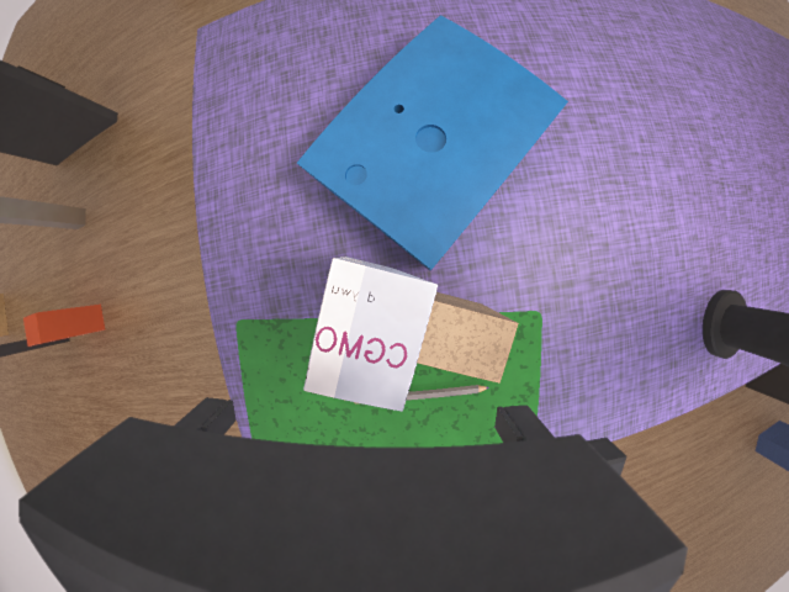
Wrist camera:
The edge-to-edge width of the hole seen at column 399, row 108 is 0.9 cm.
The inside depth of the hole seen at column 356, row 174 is 0.4 cm.
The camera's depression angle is 84°.
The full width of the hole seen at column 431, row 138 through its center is 2.6 cm.
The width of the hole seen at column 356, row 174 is 1.8 cm.
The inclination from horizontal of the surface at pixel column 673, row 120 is 0°.
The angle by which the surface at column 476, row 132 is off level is 0°.
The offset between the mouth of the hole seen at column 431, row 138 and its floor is 0.6 cm.
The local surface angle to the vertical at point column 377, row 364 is 79°.
